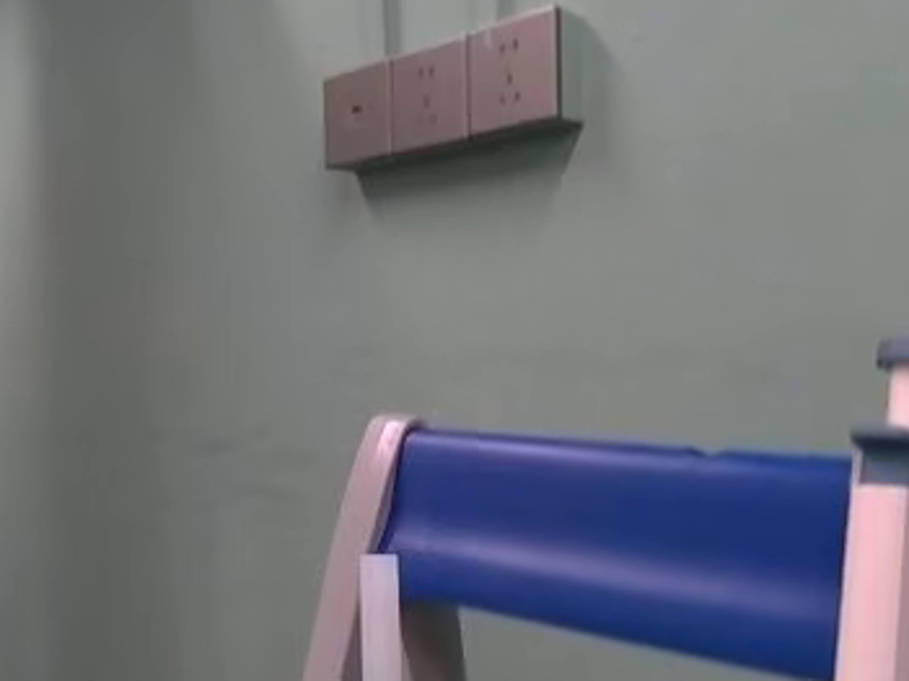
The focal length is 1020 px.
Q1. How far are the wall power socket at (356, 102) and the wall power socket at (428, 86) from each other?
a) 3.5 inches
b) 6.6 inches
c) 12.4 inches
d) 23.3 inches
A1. a

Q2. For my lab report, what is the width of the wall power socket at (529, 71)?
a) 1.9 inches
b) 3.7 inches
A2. b

